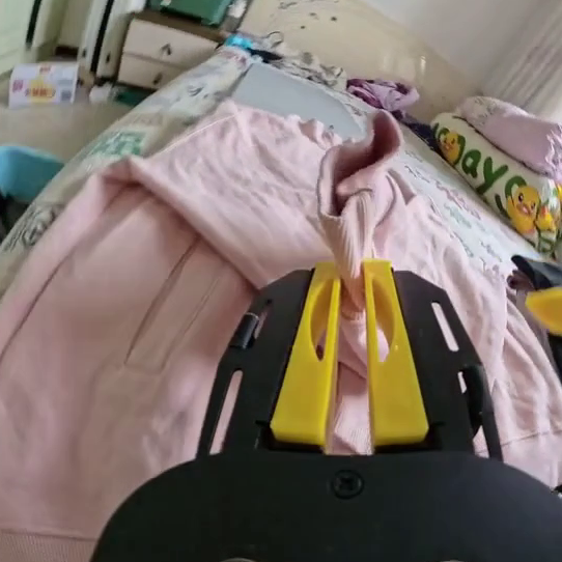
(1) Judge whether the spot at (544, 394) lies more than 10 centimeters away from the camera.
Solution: Yep.
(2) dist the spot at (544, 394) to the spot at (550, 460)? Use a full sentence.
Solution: The real-world distance between the spot at (544, 394) and the spot at (550, 460) is approximately 11 centimeters.
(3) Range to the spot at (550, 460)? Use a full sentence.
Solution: Along the camera's viewing axis, the spot at (550, 460) is 22 centimeters out.
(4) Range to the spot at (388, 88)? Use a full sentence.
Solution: From where the picture was taken, the spot at (388, 88) is about 166 centimeters away.
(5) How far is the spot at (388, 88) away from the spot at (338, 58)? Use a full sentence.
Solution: distance from the spot at (388, 88) to the spot at (338, 58) is roughly 44 centimeters
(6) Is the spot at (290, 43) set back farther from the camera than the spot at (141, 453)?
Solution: Yep.
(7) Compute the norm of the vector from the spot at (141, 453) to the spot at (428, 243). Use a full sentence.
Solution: distance from the spot at (141, 453) to the spot at (428, 243) is roughly 51 centimeters
